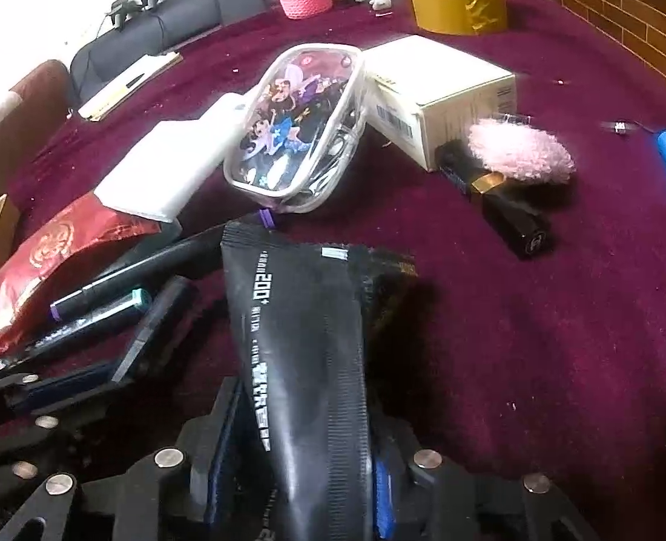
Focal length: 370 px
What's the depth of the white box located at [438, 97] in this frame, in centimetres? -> 17.1cm
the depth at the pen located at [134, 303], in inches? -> 7.1in
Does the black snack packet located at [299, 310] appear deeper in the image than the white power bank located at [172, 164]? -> no
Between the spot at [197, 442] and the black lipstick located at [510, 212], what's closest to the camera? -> the spot at [197, 442]
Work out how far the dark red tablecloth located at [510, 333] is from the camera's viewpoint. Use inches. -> 5.3in
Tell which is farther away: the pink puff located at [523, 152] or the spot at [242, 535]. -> the pink puff located at [523, 152]
